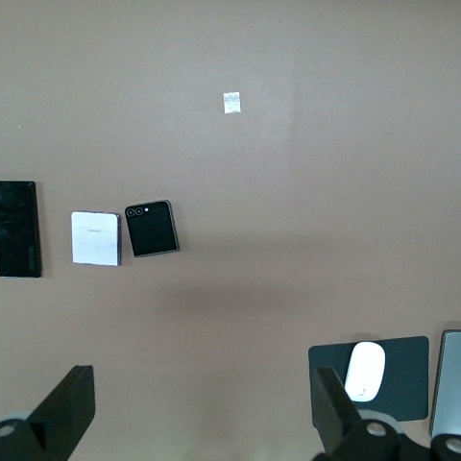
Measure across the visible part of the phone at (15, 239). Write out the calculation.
Physical span ≈ 15.5 cm
Edge pixels: (11, 182), (18, 277)
Apparent span = √((18 − 11)² + (277 − 182)²) = 95 px
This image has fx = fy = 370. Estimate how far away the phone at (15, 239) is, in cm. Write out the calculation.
Depth = focal length × physical span ÷ apparent span = 370 × 15.5 ÷ 95 = 60.4 cm
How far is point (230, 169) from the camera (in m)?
0.582
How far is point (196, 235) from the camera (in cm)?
60.4
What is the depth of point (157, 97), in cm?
56.2
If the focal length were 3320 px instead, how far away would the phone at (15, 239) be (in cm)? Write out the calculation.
Depth = focal length × physical span ÷ apparent span = 3320 × 15.5 ÷ 95 = 541.7 cm
